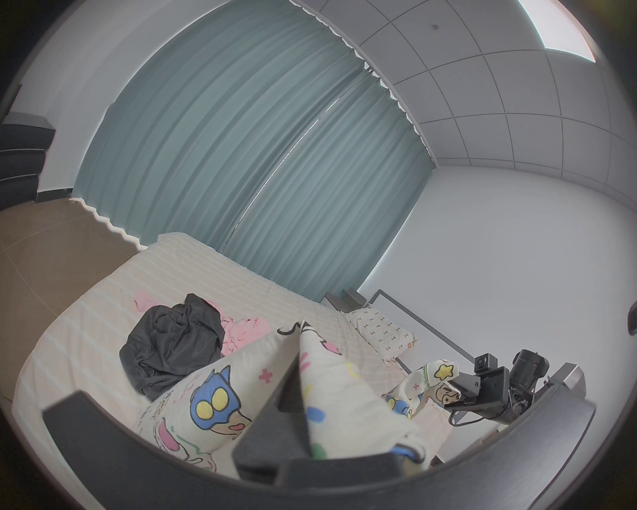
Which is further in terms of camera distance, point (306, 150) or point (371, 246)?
point (371, 246)

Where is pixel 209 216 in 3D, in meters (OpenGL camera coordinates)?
(-0.907, 0.316, -1.281)

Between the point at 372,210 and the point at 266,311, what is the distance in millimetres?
1595

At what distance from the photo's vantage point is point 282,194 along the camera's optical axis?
1.474 meters

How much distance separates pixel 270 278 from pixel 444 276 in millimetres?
1731

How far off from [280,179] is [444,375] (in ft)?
5.177

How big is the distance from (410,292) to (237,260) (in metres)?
1.757

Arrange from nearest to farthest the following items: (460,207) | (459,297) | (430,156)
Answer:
(459,297) < (460,207) < (430,156)

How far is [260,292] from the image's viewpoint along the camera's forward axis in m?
1.064

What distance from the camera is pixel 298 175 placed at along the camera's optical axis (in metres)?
1.472

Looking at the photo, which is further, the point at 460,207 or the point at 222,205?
the point at 460,207

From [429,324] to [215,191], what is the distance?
86.36 inches

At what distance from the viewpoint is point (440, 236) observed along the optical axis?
1661 millimetres

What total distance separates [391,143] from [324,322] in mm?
2062

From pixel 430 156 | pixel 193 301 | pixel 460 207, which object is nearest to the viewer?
pixel 193 301

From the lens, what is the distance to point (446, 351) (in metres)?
1.094

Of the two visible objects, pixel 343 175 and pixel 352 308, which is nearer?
pixel 343 175

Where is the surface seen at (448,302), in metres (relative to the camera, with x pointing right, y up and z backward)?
(1.195, -0.437, -1.299)

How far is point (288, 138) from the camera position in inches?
51.61

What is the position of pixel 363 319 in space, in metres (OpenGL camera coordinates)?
(0.458, -0.639, -1.610)

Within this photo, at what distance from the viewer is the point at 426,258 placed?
1691 mm

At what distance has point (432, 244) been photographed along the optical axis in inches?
67.35

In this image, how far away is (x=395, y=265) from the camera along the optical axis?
1.962m
